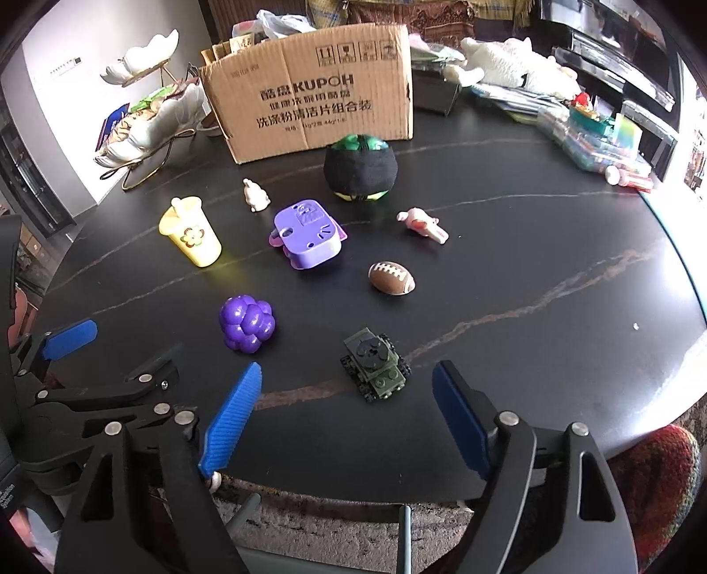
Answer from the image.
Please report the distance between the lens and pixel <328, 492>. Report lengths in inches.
around 4.6 in

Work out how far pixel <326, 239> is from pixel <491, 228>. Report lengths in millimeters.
around 137 mm

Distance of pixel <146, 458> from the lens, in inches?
around 2.1 in

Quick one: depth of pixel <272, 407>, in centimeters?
around 15.0 cm

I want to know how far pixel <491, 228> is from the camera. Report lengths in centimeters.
around 20.0 cm

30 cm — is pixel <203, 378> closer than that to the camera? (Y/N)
Y

